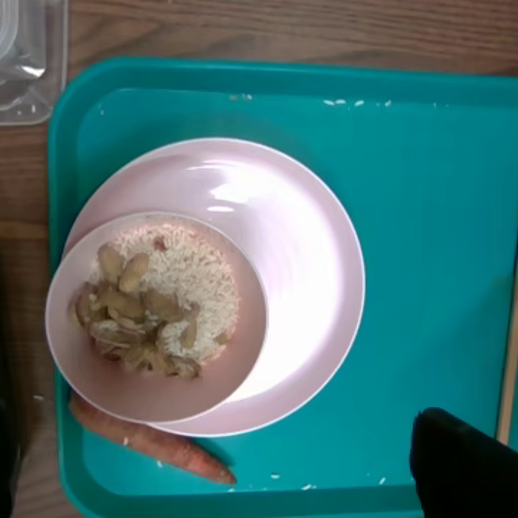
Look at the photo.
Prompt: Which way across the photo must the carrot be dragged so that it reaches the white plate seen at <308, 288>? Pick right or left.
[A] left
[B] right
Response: B

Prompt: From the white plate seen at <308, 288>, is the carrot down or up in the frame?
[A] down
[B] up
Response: A

